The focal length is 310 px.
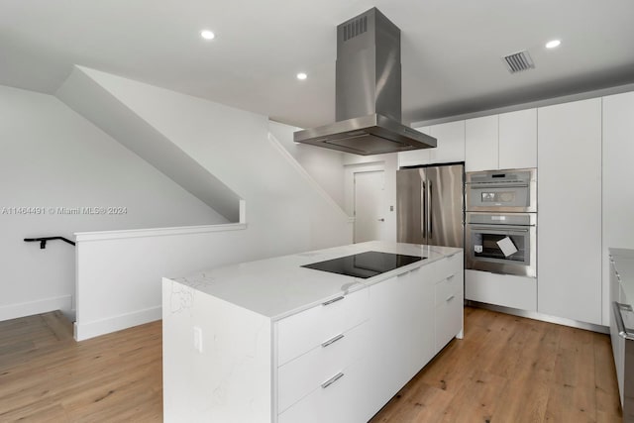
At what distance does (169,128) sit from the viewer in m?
3.33

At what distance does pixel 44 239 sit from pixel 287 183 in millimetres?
2918

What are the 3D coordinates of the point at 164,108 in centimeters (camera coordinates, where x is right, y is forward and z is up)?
(-161, 331, 109)

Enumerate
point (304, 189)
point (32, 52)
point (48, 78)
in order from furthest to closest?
1. point (304, 189)
2. point (48, 78)
3. point (32, 52)

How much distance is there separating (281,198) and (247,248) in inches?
34.7

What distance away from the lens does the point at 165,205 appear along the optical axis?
445 cm

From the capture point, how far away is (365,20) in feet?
6.64

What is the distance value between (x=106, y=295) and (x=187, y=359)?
2004 mm

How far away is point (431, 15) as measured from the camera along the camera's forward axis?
203cm

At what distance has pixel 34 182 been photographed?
11.4 ft

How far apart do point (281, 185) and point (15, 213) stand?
2.99 meters

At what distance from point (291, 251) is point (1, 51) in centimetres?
359

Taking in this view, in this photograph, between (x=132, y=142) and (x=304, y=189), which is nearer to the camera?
(x=132, y=142)

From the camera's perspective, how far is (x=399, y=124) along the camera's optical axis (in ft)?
6.88

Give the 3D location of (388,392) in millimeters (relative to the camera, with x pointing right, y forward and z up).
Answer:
(419, 1824, -1057)

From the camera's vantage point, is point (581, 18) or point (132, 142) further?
point (132, 142)

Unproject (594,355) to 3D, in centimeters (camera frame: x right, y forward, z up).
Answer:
(225, 253, -116)

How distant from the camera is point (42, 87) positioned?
10.9 feet

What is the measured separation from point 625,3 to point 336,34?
1.77m

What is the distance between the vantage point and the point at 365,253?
2.60 meters

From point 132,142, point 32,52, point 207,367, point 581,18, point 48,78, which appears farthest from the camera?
point 132,142

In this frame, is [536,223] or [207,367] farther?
[536,223]

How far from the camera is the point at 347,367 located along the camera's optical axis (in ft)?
4.94
